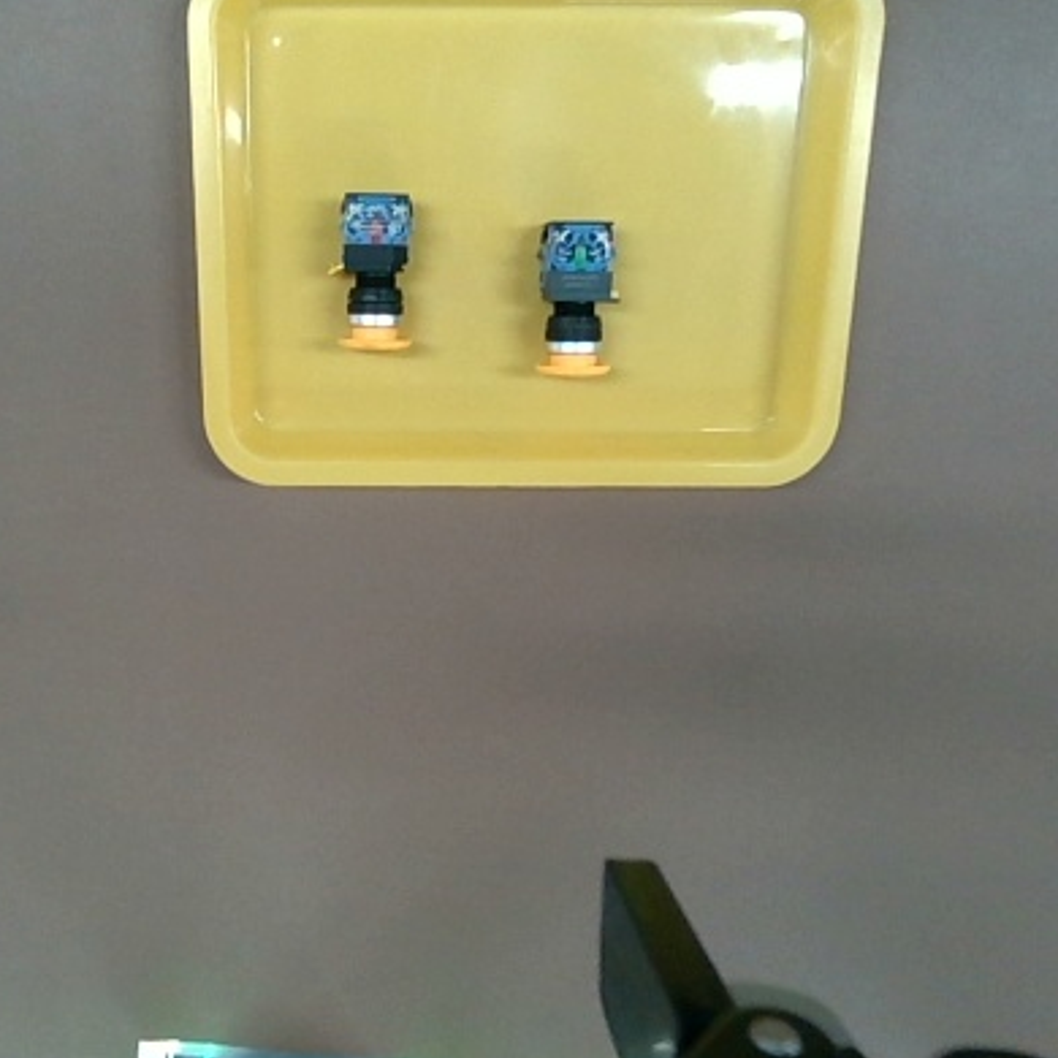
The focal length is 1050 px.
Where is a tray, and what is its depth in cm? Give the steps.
Position in the image: (652, 88)
Edges: (196, 214), (861, 214)
Apparent size = 861 - 196 = 665 px
True size: about 33.6 cm
Distance from the camera = focal length * true size / apparent size = 1050 * 33.6 / 665 = 53.1 cm
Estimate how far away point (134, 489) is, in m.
0.594
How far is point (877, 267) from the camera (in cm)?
55.6
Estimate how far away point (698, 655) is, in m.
0.614
